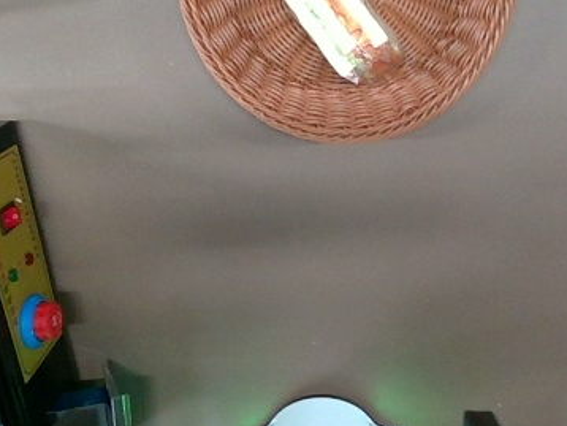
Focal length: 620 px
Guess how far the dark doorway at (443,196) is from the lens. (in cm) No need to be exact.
no dark doorway visible
distance camera the basket at (249,73)
(in cm) No need to be exact.
59 cm
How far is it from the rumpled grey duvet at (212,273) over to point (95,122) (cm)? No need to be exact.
no rumpled grey duvet visible
